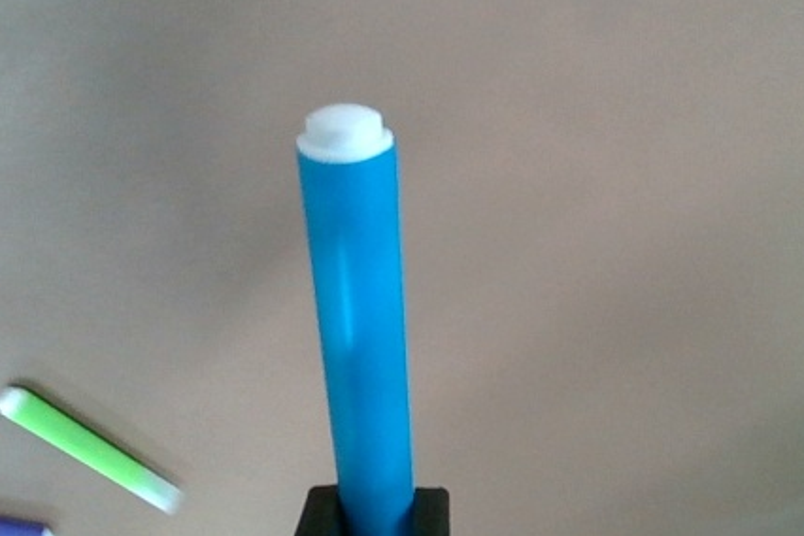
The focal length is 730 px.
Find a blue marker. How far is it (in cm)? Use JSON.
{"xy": [348, 148], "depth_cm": 10.2}
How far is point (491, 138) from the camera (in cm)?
32.2
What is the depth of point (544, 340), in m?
0.425
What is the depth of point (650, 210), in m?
0.368
